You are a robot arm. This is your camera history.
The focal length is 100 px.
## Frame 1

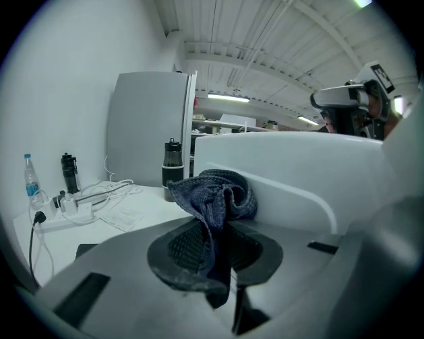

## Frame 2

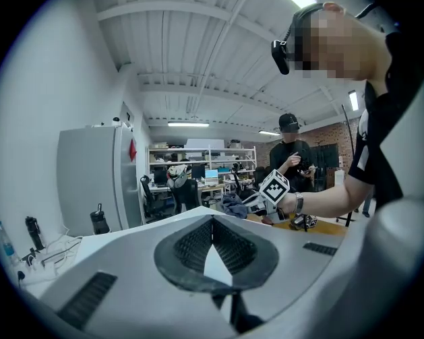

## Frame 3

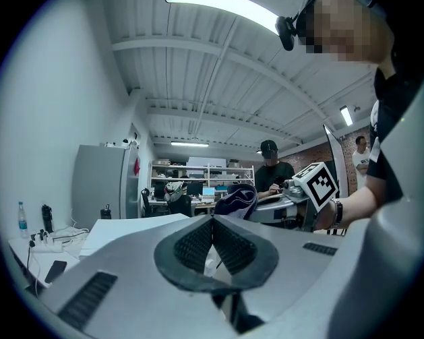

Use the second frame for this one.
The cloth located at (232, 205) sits 34 cm from the camera.
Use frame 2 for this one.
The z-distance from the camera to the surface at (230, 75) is 148 cm.
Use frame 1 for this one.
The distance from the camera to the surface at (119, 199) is 35 cm.
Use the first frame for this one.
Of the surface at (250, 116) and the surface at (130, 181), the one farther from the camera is the surface at (250, 116).
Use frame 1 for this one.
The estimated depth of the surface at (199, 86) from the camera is 254 cm.
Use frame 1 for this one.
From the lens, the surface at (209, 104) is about 321 cm away.
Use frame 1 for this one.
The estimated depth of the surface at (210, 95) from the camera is 238 cm.
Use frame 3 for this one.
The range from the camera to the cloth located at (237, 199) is 19 cm.
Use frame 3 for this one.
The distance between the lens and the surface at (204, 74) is 129 cm.
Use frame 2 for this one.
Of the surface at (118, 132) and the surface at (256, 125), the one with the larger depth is the surface at (256, 125).
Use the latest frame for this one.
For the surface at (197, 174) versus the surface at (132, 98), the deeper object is the surface at (197, 174).
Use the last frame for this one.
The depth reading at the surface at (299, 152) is 355 cm.
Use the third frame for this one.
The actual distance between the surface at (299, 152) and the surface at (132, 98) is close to 564 cm.
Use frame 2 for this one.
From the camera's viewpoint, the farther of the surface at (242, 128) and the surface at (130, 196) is the surface at (242, 128).
